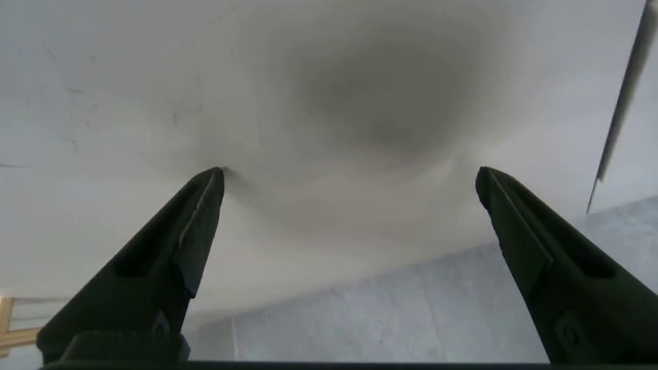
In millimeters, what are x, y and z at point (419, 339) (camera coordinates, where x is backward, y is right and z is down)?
(-630, 172, 294)

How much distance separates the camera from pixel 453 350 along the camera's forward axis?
0.591m

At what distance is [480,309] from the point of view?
1.899 feet

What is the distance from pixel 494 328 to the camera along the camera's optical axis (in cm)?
56.0

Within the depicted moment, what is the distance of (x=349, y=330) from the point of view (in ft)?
2.370

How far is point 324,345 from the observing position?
0.751 metres

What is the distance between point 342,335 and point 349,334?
1.6 centimetres

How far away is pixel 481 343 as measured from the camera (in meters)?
0.567

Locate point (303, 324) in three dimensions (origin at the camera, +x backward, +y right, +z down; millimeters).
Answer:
(-792, -58, 332)

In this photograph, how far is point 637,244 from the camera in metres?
0.479

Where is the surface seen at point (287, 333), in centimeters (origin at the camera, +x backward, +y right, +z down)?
(-80.1, -9.8, 35.8)

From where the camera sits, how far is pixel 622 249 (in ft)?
1.600

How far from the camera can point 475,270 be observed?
59.5 centimetres
